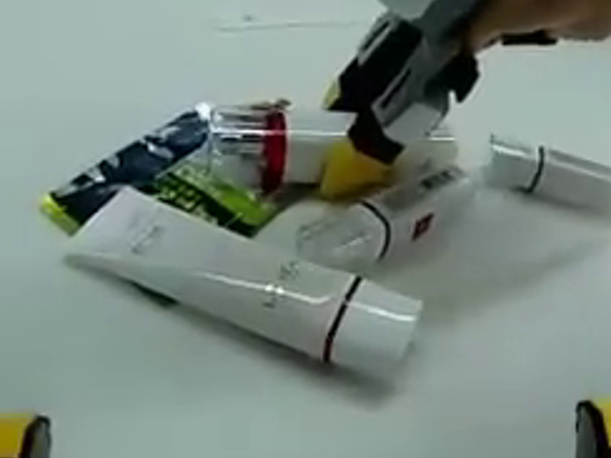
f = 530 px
the white tube located at (334, 316) how wide
A) 25 cm B) 4 cm C) 8 cm D) 14 cm

B)

Range to the white tube located at (334, 316)?
A) 23 cm B) 14 cm C) 40 cm

A)

